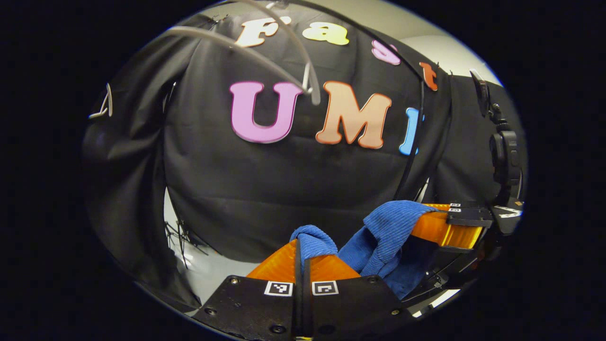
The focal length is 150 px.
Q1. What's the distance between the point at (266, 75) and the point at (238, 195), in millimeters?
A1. 596 millimeters.

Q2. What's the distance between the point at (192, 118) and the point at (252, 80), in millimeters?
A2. 326 millimeters.

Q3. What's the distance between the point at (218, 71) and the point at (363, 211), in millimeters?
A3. 1111 millimeters.

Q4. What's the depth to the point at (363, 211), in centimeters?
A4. 79.4 centimeters.

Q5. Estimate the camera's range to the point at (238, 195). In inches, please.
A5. 24.8 inches.

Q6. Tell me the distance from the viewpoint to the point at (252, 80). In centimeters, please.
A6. 47.4 centimeters.

